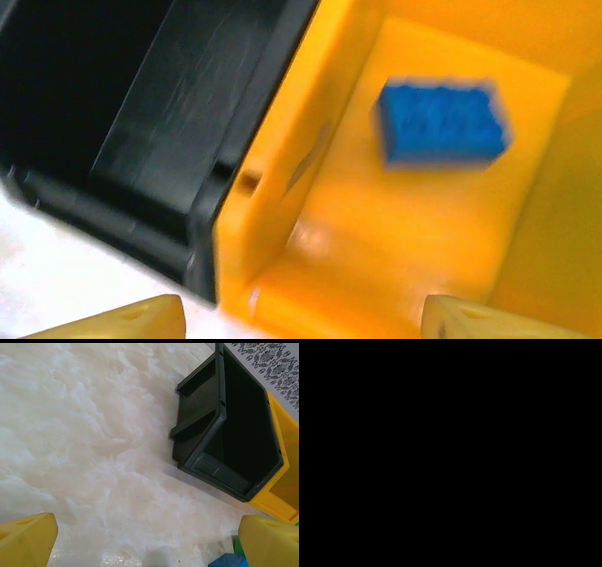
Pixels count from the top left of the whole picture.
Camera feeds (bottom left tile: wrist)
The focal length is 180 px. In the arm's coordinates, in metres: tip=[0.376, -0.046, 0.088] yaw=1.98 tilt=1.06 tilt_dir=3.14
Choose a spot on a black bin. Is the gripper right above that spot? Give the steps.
Black bin: pixel (243, 441)
Spot straight below the gripper: (93, 532)
Offset right in the image ≈ 0.192 m
Offset up in the image ≈ 0.134 m
Image right, in the arm's axes = (cos(yaw), sin(yaw)) = (cos(1.98), sin(1.98)) = (-0.398, 0.917)
Image up, in the arm's axes = (-sin(yaw), cos(yaw)) = (-0.917, -0.398)
Move = offset right * image right + offset up * image up = 0.192 * (-0.398, 0.917) + 0.134 * (-0.917, -0.398) = (-0.199, 0.123) m
New position = tip + move = (0.376, -0.046) + (-0.199, 0.123) = (0.177, 0.077) m
Length of the move = sqrt((-0.199)^2 + 0.123^2) = 0.234 m
Lined up (within 0.02 m)? 0.234 >= 0.02, so no
